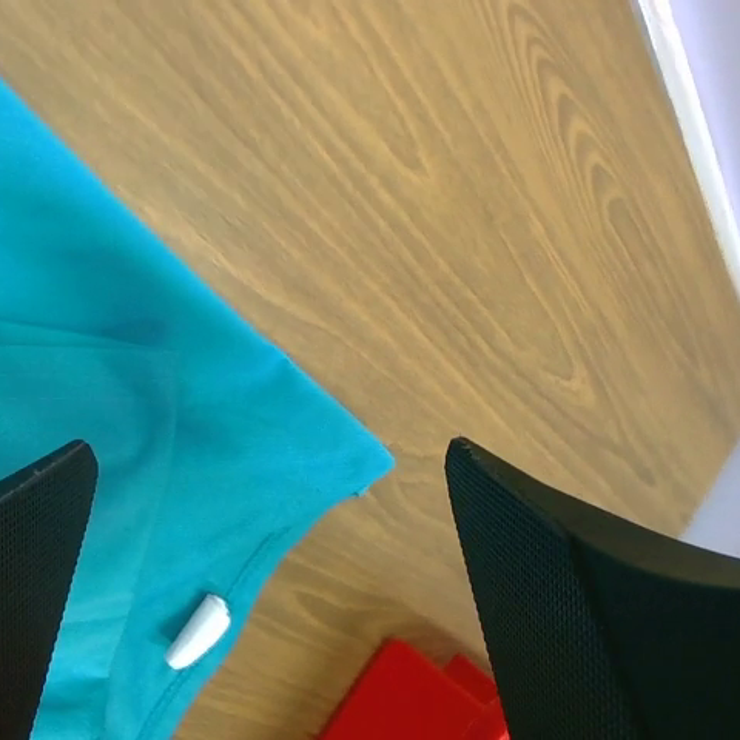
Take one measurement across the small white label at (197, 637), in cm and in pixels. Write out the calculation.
True size ≈ 3.0 cm
Endpoints: (173, 669), (226, 601)
Apparent size = √((226 - 173)² + (669 - 601)²) = 86 px
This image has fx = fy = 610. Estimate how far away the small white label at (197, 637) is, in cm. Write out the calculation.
Depth = focal length × true size / apparent size = 610 × 3.0 / 86 = 21.3 cm
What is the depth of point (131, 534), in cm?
19.8
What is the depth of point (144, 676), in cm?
22.0
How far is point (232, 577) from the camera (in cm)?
23.1
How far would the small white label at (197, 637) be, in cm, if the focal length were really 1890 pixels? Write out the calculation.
Depth = focal length × true size / apparent size = 1890 × 3.0 / 86 = 65.9 cm
